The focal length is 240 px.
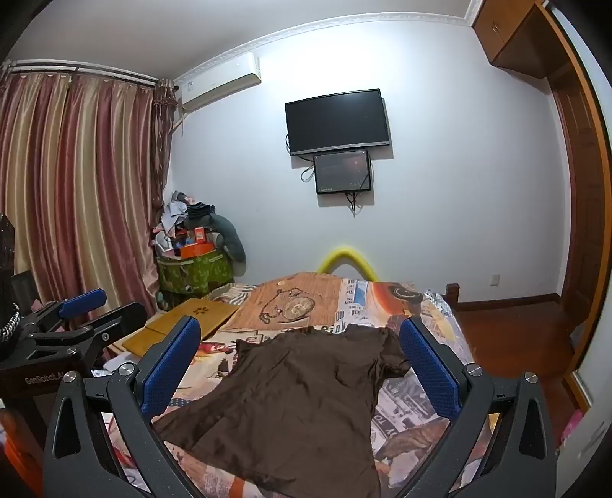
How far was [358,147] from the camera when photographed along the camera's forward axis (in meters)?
1.46

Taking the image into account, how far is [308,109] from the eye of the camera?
147.3 cm

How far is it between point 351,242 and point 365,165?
1.850 feet

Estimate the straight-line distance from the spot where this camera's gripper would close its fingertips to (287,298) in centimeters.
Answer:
83.0

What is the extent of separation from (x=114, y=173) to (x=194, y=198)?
83.4 centimetres

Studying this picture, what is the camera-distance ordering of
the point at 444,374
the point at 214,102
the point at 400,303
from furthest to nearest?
1. the point at 214,102
2. the point at 400,303
3. the point at 444,374

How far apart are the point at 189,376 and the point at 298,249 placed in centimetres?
142.8

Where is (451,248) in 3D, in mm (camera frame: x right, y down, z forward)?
(1109, -49, 1455)

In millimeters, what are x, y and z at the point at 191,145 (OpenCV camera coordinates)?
(-1053, -1077, 1956)

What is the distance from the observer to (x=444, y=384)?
6.9 centimetres

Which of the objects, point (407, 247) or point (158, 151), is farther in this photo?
point (158, 151)

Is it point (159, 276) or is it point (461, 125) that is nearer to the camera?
point (461, 125)

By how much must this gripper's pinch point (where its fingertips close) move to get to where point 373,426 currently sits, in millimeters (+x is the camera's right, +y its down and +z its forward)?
(121, 240, 165)

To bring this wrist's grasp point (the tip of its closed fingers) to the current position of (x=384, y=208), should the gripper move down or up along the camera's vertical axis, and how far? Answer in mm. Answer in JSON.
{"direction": "up", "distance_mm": 366}

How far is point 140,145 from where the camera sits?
1.66 metres

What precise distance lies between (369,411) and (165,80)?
291.3 centimetres

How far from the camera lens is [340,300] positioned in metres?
0.88

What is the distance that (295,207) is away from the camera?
1767mm

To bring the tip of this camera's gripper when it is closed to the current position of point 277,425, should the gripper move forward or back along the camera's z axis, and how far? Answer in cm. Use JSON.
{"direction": "forward", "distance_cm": 16.4}

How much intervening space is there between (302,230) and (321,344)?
131.1 centimetres

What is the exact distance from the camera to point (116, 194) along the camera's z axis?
4.655 feet

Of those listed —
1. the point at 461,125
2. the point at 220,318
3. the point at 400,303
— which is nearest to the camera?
the point at 400,303

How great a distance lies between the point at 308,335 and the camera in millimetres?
613

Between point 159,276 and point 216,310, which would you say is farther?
point 159,276

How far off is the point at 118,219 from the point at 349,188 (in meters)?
1.77

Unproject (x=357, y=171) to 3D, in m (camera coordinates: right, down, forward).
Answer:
(0.391, -0.560, 1.475)

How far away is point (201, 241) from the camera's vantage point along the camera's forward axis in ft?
5.65
